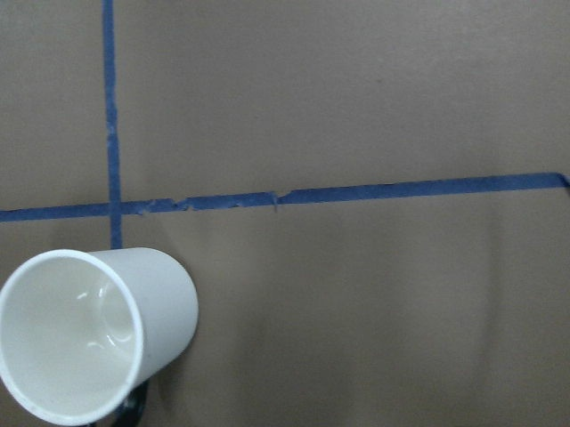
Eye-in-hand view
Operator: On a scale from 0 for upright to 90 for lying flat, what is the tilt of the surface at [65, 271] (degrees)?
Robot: 10 degrees.
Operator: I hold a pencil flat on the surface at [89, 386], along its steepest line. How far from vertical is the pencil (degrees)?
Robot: 3 degrees.
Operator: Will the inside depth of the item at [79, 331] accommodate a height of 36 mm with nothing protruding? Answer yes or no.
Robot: Yes.
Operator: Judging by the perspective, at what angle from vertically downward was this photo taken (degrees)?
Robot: 12 degrees.
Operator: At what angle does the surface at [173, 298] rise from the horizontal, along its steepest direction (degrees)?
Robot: 88 degrees.
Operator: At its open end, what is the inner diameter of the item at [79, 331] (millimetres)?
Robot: 88 mm.
